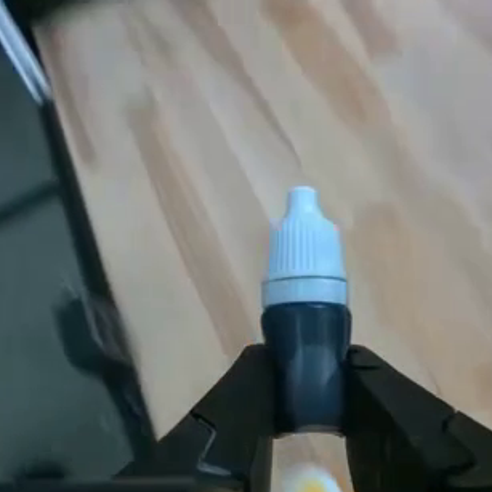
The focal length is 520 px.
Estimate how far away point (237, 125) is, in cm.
46.4
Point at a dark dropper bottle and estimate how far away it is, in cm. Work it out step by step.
Pixel: (303, 346)
Edges: (263, 310), (350, 310)
Span in the image = 350 - 263 = 87 px
Real span: about 1.6 cm
Distance from the camera = focal length * real span / span in the image = 520 * 1.6 / 87 = 9.6 cm
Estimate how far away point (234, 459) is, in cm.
6.3
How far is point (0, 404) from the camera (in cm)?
138.7
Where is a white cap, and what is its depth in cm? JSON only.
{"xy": [298, 255], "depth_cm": 9.9}
